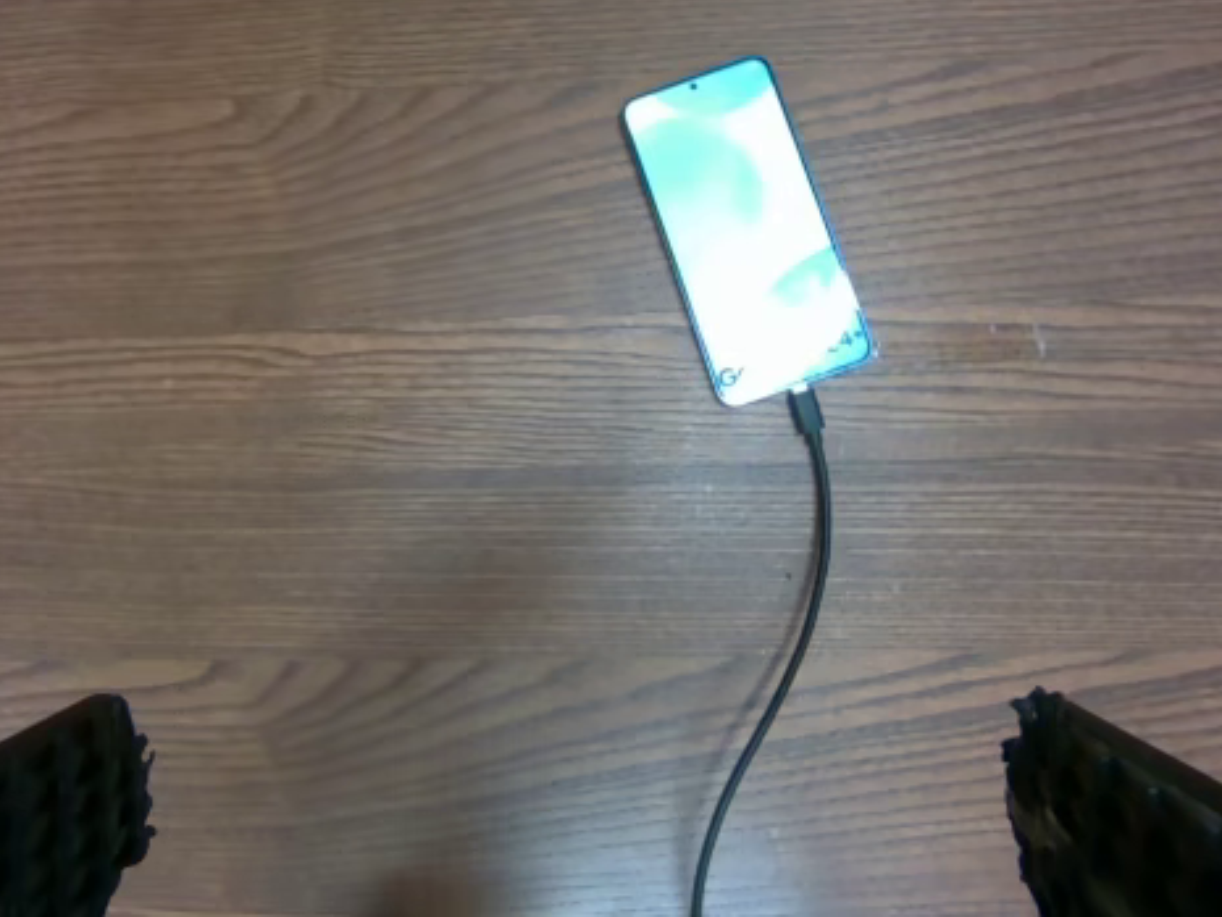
I'd like the real length of the phone, please. (in cm) Just the number.
15.6

How much is the width of the phone? (in cm) Just the number.
7.5

